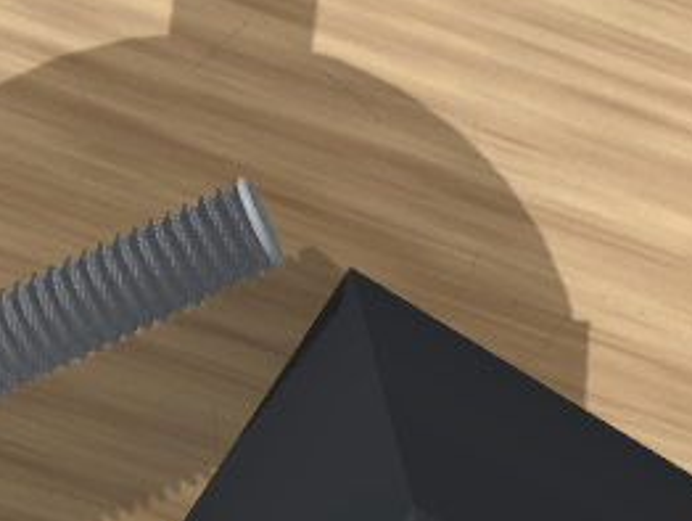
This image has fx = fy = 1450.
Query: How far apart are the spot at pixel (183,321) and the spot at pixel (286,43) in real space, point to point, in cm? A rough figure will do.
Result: around 5 cm
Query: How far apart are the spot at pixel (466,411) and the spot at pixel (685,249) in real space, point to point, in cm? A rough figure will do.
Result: around 7 cm
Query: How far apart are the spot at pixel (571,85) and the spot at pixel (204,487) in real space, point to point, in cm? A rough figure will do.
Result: around 9 cm
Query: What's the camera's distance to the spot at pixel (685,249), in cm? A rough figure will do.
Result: around 25 cm
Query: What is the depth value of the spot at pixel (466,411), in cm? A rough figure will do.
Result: around 20 cm
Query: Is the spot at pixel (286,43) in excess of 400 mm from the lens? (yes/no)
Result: no
